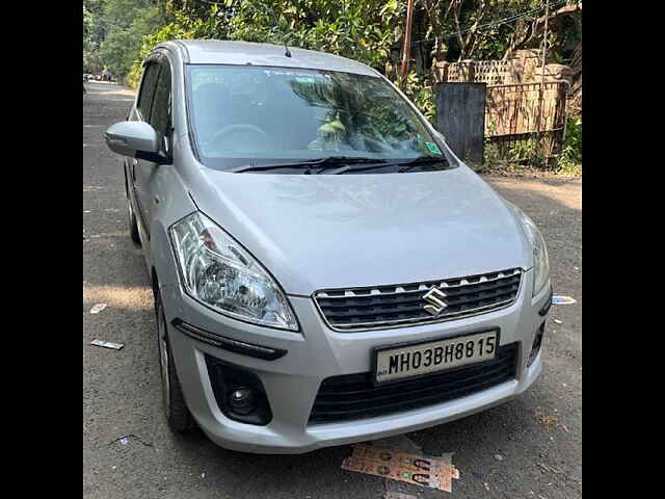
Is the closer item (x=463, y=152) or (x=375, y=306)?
(x=375, y=306)

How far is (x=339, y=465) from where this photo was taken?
2.40 m

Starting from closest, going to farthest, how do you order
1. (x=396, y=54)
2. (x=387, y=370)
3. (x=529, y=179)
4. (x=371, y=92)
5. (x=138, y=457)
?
(x=387, y=370) → (x=138, y=457) → (x=371, y=92) → (x=529, y=179) → (x=396, y=54)

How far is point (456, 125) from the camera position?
8625mm

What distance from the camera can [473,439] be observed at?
262cm

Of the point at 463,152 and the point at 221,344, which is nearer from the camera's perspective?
the point at 221,344

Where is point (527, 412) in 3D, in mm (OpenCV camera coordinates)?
(963, 804, 2863)

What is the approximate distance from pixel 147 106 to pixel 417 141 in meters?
2.02

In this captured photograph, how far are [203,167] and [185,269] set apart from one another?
610mm

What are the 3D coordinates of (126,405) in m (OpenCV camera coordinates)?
(-0.99, 0.75, 2.79)

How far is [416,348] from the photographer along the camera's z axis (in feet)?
6.63

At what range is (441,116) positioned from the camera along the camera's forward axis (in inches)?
340

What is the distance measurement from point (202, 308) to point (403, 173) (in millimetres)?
1300

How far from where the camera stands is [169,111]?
10.2ft

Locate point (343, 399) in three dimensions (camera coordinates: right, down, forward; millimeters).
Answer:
(38, 529, 2043)

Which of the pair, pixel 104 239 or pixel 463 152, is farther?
pixel 463 152

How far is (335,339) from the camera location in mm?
1934

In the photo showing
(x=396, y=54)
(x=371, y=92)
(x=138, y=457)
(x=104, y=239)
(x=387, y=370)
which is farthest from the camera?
(x=396, y=54)

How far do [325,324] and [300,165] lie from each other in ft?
3.44

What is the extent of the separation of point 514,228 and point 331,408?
113 cm

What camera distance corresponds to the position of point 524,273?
2.31 metres

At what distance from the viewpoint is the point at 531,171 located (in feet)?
29.6

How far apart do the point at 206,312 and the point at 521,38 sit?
11325 mm
